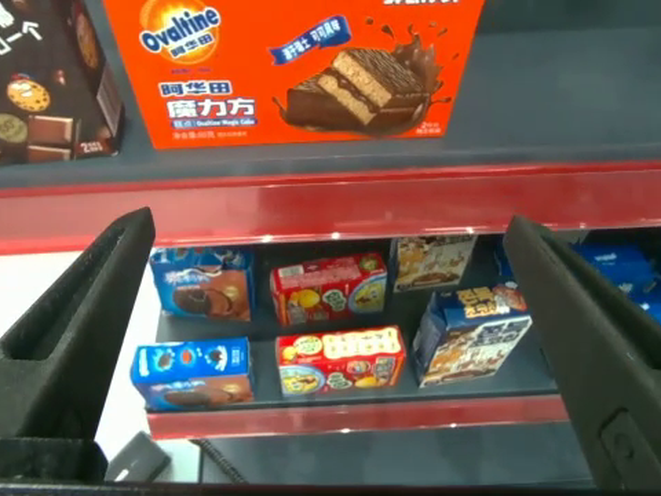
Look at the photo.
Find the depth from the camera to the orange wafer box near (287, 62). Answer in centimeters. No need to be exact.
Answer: 21
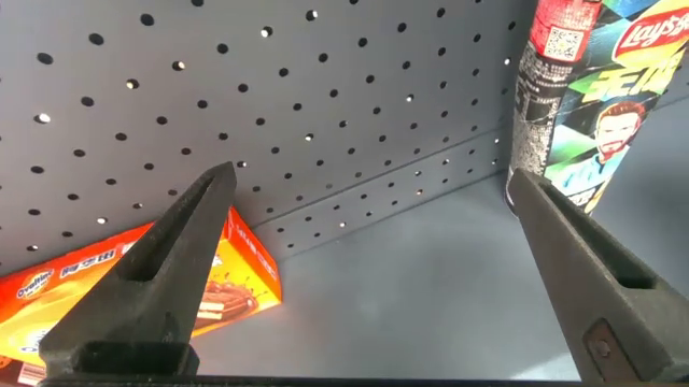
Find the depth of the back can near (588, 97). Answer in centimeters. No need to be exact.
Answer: 20
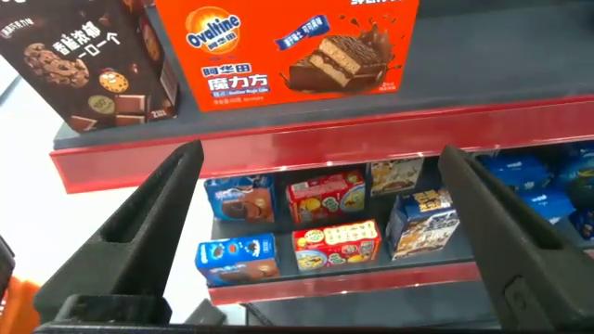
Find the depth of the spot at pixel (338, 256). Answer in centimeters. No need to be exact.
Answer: 52
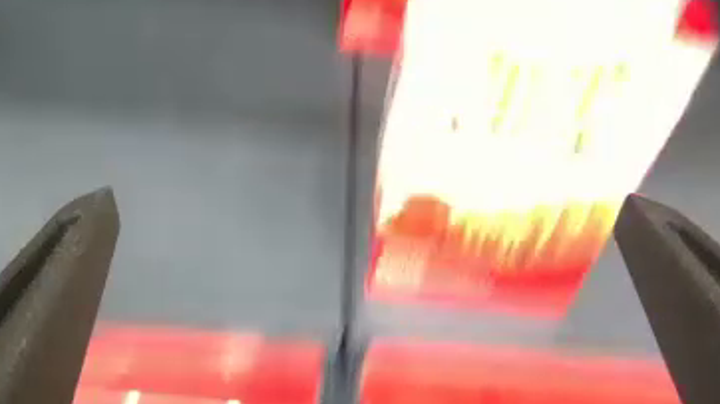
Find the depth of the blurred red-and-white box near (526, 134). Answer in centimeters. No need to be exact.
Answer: 23
